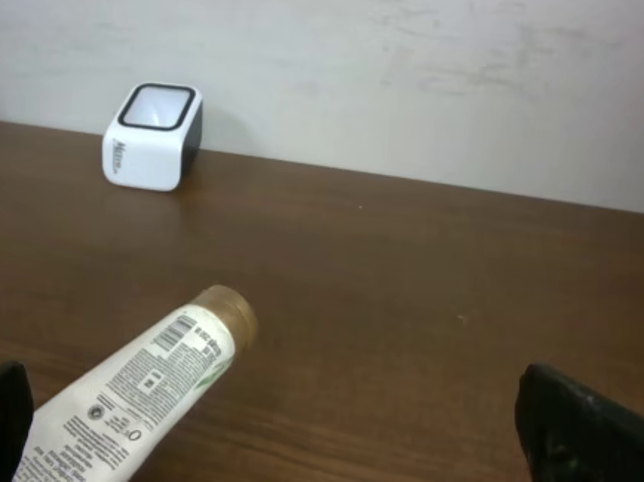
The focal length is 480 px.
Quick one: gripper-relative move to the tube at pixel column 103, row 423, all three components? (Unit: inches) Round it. Left 3 inches, down 5 inches, forward 4 inches.
